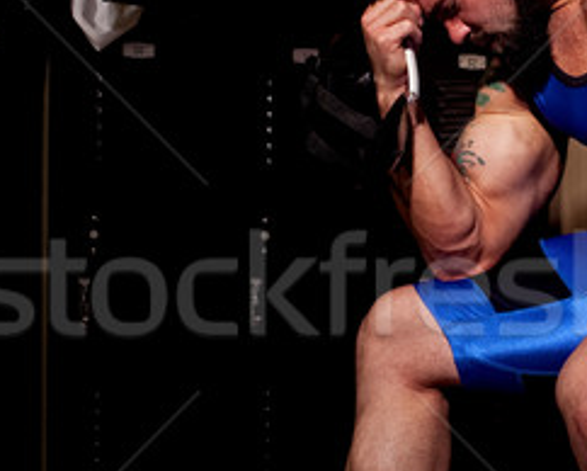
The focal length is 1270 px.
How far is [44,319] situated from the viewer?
3.13 m

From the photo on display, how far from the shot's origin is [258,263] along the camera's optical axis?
2.80 meters

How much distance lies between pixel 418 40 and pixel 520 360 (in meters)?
0.50

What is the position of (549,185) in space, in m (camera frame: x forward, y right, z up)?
(2.06, 0.41, 0.08)

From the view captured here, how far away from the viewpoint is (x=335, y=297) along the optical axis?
2847 millimetres

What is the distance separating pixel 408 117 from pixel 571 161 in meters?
1.28

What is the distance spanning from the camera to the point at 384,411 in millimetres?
1813

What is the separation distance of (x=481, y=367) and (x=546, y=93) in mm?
456

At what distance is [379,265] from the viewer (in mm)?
2863

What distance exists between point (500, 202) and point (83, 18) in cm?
115

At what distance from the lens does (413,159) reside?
6.29 feet

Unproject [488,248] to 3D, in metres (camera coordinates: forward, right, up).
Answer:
(1.99, 0.31, -0.02)

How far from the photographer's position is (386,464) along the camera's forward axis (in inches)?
70.4

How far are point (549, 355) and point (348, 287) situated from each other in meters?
1.17

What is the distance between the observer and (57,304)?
8.96ft

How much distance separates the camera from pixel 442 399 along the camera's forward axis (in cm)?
183

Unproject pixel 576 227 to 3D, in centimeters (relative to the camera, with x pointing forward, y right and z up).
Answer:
(304, 68, 2)
